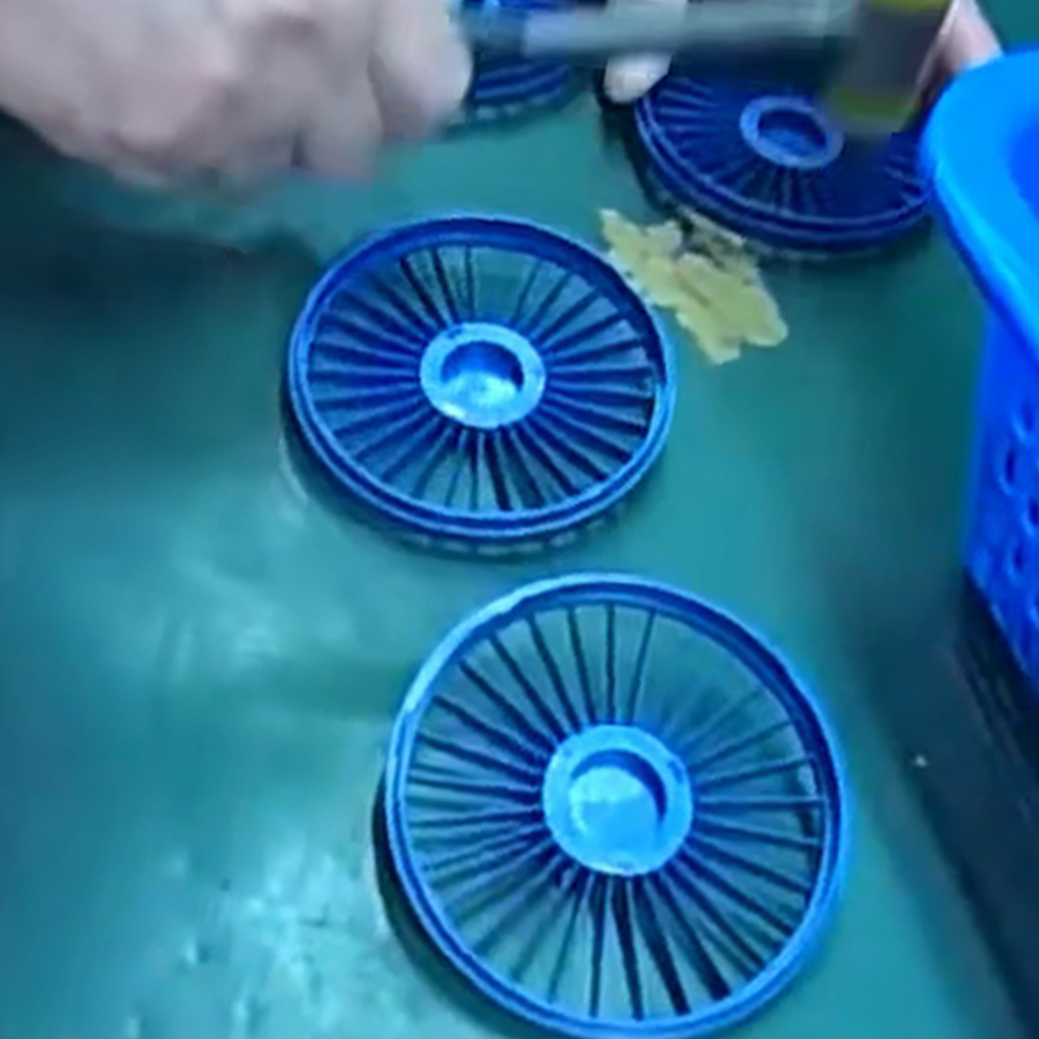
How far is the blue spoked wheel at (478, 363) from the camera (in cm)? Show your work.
Edge pixels: (282, 385), (676, 385)
Actual size ~ 9.4 cm
Size in pixels = 676 - 282 = 394 px
Focal length ~ 1740 px
Distance = focal length * actual size / size in pixels = 1740 * 9.4 / 394 = 41.5 cm
